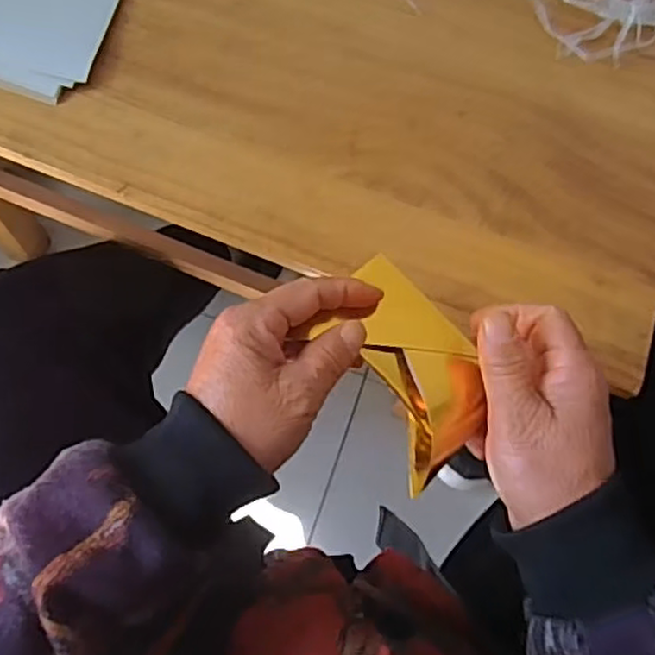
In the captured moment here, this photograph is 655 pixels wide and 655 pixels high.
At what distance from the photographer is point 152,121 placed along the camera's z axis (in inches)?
17.83

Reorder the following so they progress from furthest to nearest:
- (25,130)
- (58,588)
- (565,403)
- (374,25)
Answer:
1. (374,25)
2. (25,130)
3. (565,403)
4. (58,588)

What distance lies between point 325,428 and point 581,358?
59.0 cm

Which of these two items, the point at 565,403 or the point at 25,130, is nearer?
the point at 565,403

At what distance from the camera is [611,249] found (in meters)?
0.461

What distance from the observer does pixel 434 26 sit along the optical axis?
494 millimetres

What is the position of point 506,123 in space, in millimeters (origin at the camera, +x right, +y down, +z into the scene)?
(123, -145, 482)

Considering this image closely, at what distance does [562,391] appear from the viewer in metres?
0.329

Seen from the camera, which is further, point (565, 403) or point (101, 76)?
point (101, 76)

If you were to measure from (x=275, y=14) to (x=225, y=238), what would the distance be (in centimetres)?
17.8

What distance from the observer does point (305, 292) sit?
325mm

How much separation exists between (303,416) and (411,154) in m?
0.236

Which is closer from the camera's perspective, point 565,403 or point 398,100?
point 565,403

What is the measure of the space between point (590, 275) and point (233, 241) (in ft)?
0.765

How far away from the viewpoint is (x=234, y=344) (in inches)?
11.94

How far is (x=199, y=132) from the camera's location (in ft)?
1.484

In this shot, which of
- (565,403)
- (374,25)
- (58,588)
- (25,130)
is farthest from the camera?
(374,25)

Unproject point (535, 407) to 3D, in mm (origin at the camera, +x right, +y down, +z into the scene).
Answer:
(93, 34, 324)

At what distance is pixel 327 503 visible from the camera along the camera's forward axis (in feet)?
2.742

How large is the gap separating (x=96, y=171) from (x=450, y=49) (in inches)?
10.52

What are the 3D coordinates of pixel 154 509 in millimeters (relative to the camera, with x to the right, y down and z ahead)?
(-69, 70, 273)

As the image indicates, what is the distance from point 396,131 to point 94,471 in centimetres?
30.7

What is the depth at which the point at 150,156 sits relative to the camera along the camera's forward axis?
1.456ft
